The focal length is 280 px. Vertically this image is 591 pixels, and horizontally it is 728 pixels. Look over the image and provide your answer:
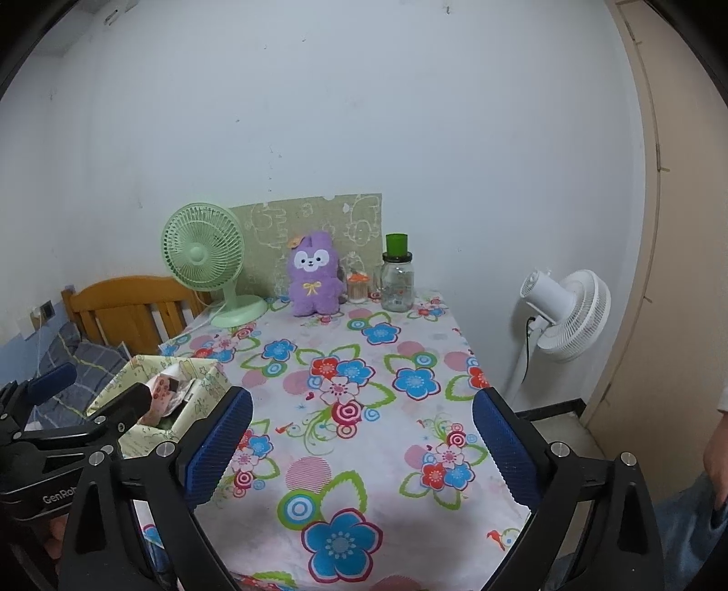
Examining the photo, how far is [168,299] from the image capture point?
787 mm

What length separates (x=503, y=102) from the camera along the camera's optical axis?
55.1 cm

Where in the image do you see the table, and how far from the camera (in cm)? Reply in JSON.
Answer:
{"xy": [364, 455], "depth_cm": 33.0}

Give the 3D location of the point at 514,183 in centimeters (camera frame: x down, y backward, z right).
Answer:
(-37.1, -66.2, 44.0)

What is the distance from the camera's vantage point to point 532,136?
58.8cm

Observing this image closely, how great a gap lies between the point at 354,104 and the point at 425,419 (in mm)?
733

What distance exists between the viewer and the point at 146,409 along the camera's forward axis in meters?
0.12

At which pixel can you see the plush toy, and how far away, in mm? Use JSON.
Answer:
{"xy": [315, 275], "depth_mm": 675}

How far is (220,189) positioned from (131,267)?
18.99 inches

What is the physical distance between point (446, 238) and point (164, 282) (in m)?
0.90

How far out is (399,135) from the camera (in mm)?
622

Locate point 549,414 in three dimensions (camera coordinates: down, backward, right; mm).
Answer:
(517, -1108, 943)

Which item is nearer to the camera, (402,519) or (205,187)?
(402,519)

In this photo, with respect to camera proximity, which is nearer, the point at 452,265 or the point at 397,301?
the point at 397,301

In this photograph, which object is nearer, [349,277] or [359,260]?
[349,277]

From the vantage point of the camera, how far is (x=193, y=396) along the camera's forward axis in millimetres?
296

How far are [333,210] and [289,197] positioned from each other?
0.13 meters

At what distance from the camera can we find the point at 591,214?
2.218 feet

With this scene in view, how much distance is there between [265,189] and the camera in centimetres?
68.6
